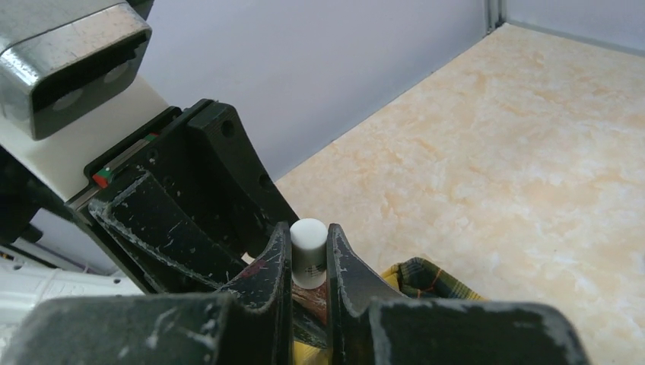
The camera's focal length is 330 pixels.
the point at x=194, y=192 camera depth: 155mm
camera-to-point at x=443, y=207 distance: 472mm
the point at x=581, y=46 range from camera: 556mm
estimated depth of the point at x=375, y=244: 479mm
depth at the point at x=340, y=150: 637mm
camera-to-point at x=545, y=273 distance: 369mm
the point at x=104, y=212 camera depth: 109mm
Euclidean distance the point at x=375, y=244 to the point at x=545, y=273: 208mm
